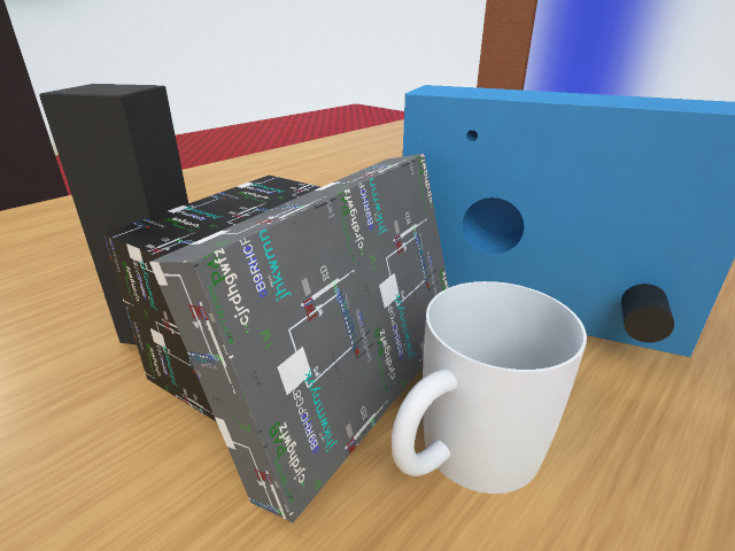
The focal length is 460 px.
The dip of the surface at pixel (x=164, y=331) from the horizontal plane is 90°.
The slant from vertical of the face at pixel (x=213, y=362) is 0°.
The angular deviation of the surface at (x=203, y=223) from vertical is 90°.
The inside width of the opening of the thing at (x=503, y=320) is 2.7 in.
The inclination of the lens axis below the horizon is 29°.
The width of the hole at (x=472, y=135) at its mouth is 0.3 in.
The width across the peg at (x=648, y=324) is 1.1 in.
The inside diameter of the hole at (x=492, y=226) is 1.7 in.
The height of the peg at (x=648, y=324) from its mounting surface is 1.2 in.
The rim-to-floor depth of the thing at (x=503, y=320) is 3.1 in.
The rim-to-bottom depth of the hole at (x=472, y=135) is 0.5 in.
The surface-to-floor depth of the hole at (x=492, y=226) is 1.4 in.
